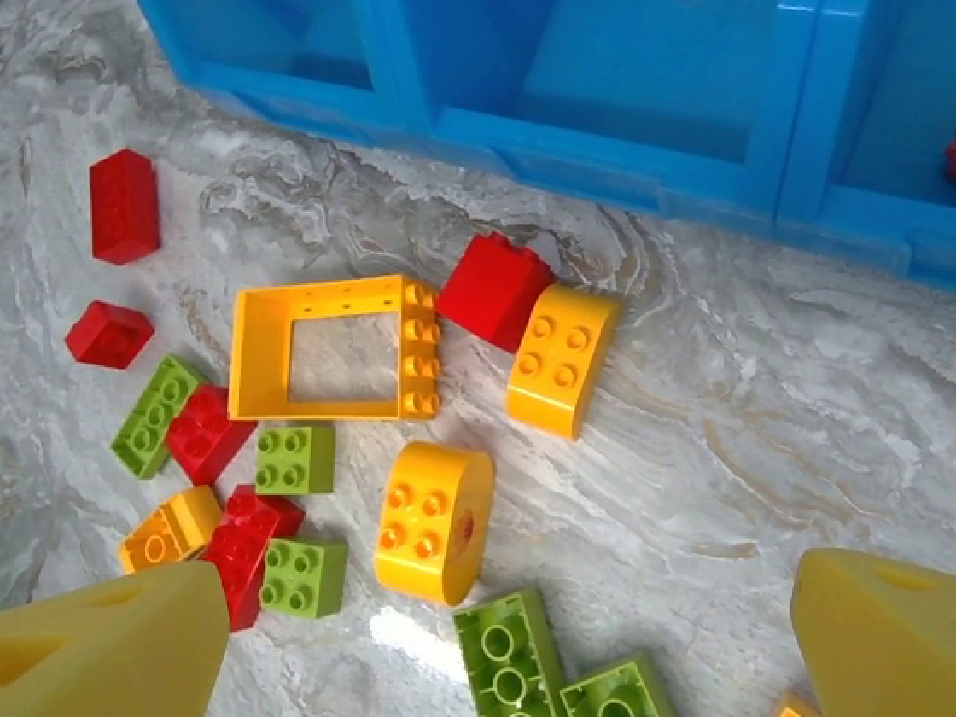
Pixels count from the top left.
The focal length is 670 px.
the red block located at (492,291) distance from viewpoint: 28.0 centimeters
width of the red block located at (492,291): 3.7 centimeters
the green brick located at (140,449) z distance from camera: 36.3 centimeters
